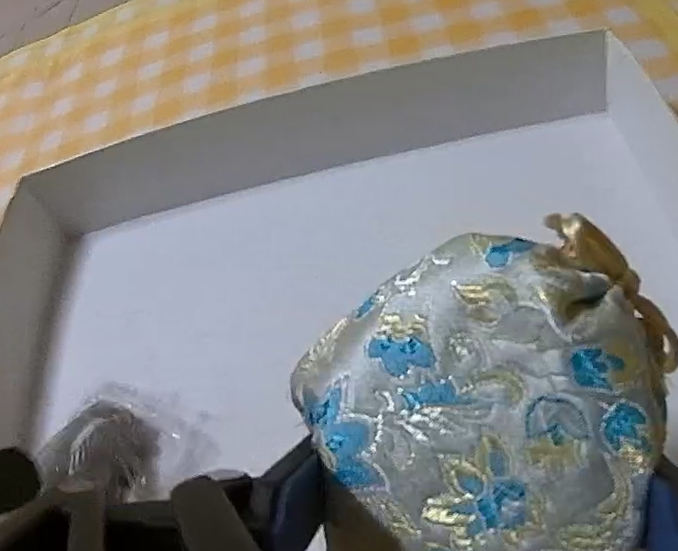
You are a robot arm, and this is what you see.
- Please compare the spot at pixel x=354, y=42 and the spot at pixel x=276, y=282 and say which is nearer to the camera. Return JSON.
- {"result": "spot at pixel x=276, y=282"}
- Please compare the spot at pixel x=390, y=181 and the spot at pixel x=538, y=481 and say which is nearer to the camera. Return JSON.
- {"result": "spot at pixel x=538, y=481"}
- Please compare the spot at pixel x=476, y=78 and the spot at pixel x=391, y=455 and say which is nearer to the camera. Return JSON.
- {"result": "spot at pixel x=391, y=455"}
